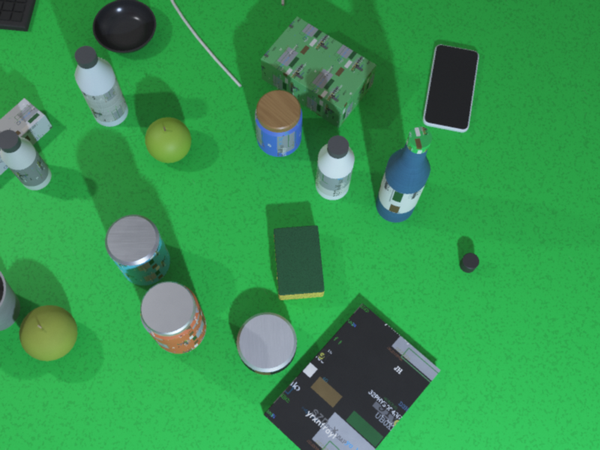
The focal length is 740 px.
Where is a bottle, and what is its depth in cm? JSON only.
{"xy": [405, 177], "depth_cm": 100.1}
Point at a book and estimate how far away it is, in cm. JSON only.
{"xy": [352, 388], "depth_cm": 104.3}
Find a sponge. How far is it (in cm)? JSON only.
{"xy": [298, 262], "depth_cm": 108.5}
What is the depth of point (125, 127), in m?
1.192
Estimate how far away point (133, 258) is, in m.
1.002
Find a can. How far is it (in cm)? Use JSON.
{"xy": [137, 250], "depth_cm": 100.6}
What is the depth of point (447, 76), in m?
1.226
